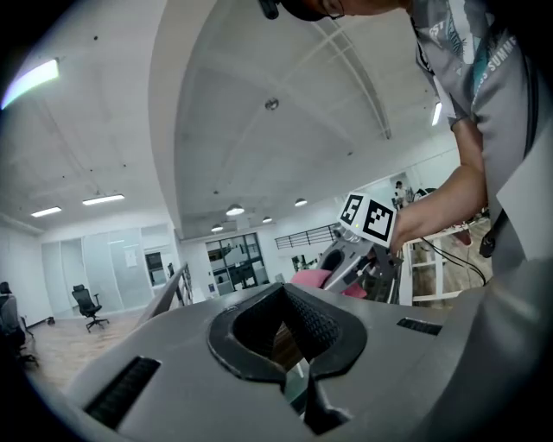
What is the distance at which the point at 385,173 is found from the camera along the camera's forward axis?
13.615ft

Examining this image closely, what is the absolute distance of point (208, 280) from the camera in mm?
6397

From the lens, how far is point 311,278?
219 millimetres

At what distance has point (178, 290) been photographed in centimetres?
95.9

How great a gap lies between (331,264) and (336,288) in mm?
66

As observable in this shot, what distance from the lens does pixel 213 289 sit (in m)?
6.39

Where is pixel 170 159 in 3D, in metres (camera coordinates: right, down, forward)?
(-1.170, -0.646, 1.076)

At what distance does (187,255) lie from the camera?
606.9cm

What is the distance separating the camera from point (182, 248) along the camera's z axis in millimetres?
6023

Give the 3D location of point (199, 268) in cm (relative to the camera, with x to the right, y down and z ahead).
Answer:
(-448.1, 270.6, 628.0)

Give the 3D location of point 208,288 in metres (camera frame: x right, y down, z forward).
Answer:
(-3.997, 3.838, 6.246)

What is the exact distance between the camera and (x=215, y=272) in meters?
6.97

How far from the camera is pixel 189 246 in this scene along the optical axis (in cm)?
628.0
